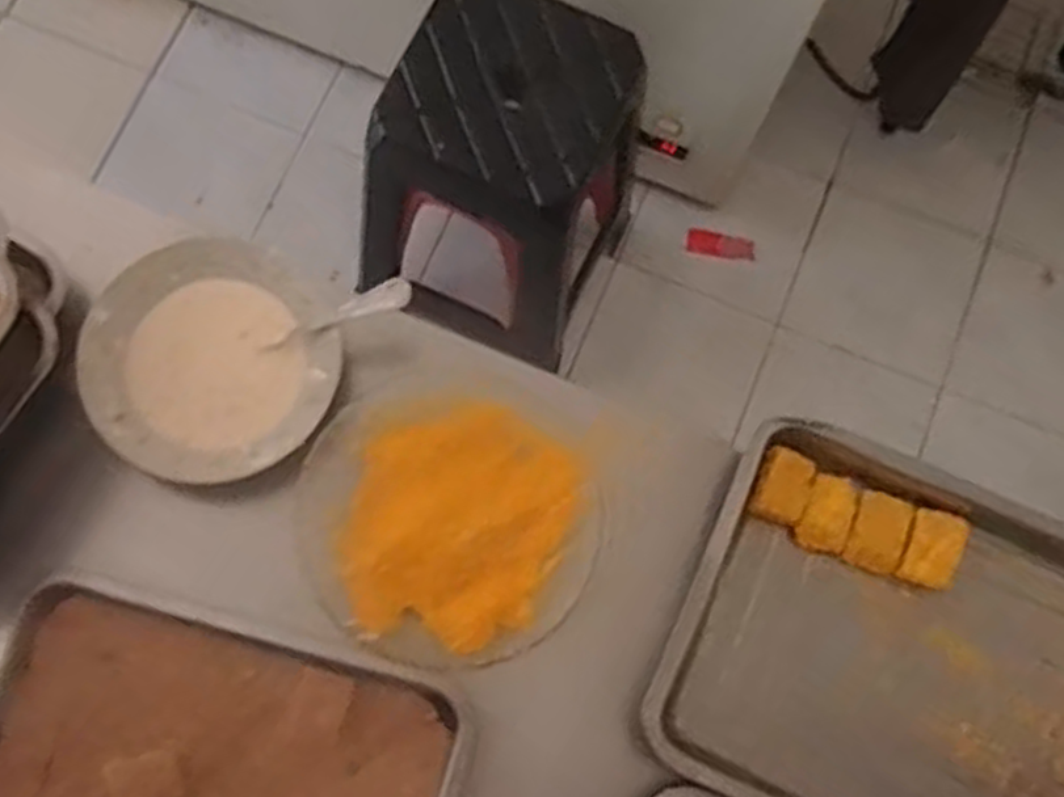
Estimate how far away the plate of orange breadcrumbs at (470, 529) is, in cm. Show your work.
Edges: (311, 529), (599, 529)
Actual span: about 21.6 cm
Apparent span = 599 - 311 = 288 px
Focal length: about 950 px
Depth = focal length * actual span / apparent span = 950 * 21.6 / 288 = 71.2 cm
